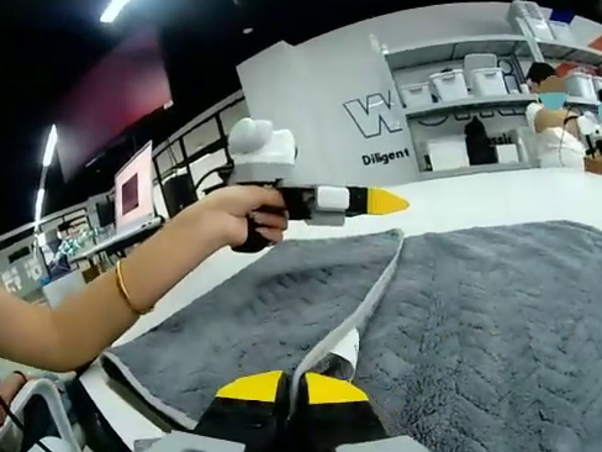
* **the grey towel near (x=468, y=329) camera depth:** 5.1 inches
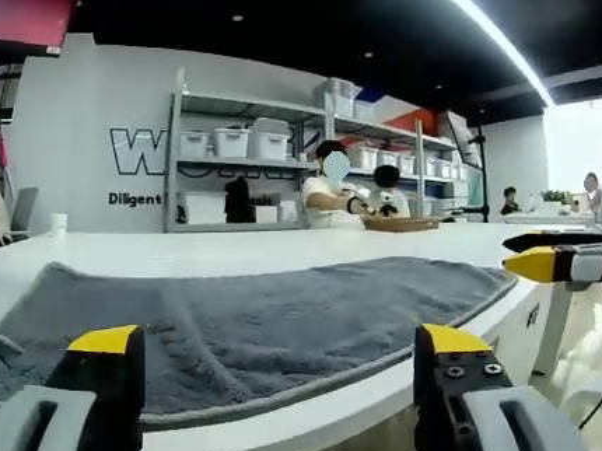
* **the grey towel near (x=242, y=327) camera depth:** 10.9 inches
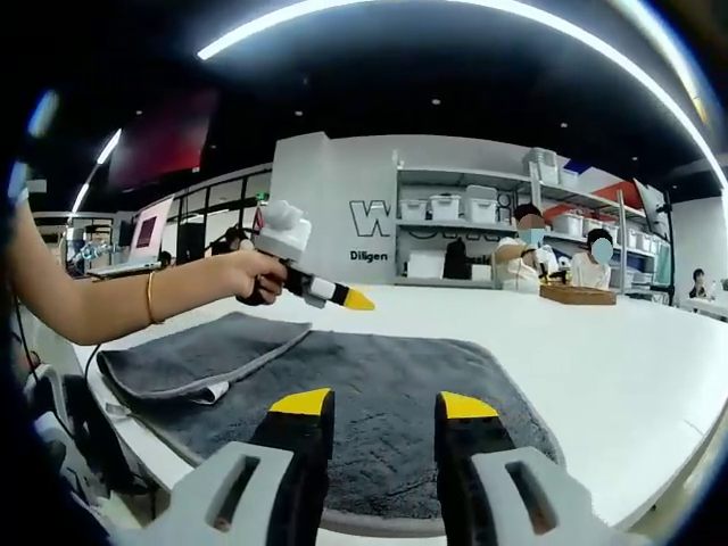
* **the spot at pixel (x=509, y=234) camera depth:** 100.2 inches
